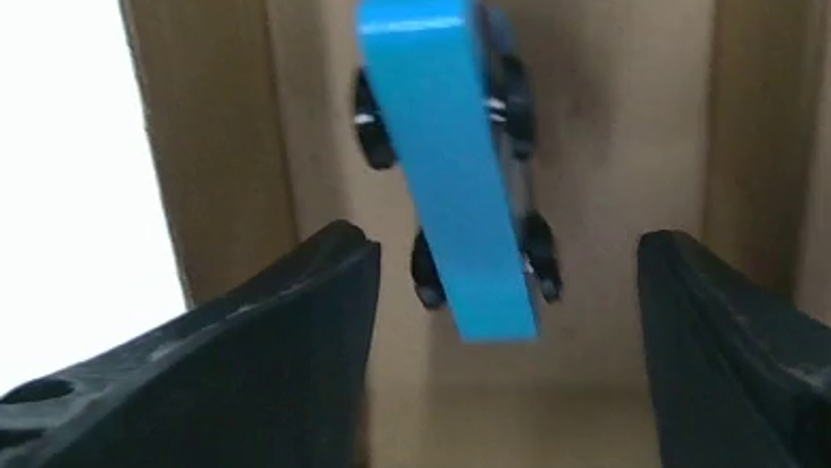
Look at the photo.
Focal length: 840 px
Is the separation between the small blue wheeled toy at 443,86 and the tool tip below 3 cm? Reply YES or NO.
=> NO.
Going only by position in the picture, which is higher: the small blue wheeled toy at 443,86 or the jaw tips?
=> The small blue wheeled toy at 443,86.
